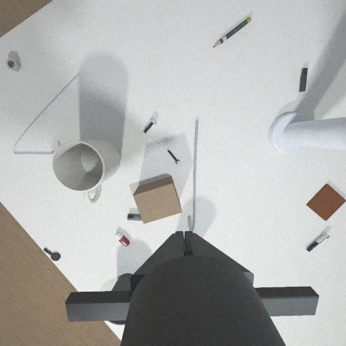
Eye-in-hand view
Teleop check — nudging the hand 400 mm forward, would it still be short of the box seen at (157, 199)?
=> No.
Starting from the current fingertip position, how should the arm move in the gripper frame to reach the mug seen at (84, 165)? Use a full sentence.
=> Measured from the fingertips in the gripper frame, the mug seen at (84, 165) lies 201 mm left, 8 mm up and 263 mm forward.
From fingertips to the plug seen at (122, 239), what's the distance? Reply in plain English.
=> Straight-line range from the fingertips to the plug seen at (122, 239): 327 mm.
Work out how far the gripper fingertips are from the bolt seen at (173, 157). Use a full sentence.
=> The bolt seen at (173, 157) sits 264 mm from the gripper's fingertips.
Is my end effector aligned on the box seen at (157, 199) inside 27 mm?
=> No.
